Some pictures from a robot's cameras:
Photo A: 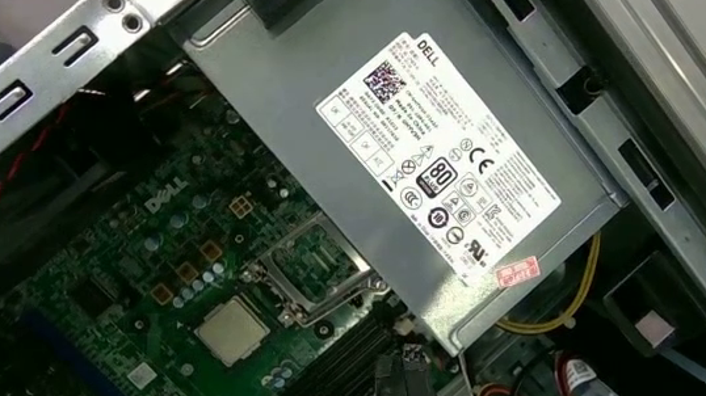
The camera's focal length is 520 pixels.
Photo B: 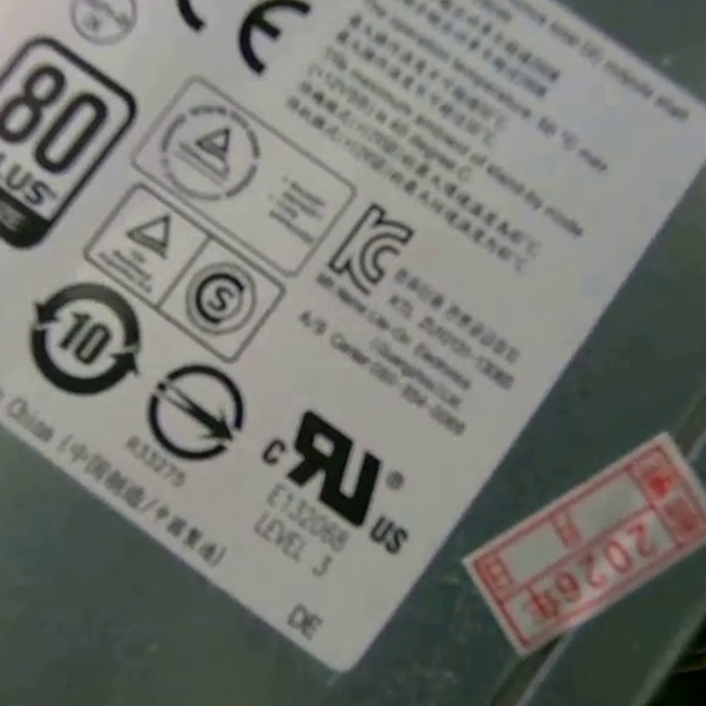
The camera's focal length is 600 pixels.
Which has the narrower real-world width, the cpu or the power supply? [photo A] cpu
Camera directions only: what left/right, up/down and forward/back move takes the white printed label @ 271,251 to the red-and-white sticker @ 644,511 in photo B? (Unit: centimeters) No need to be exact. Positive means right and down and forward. 2, 2, 0
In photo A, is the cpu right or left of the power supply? left
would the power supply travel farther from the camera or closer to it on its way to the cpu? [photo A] farther
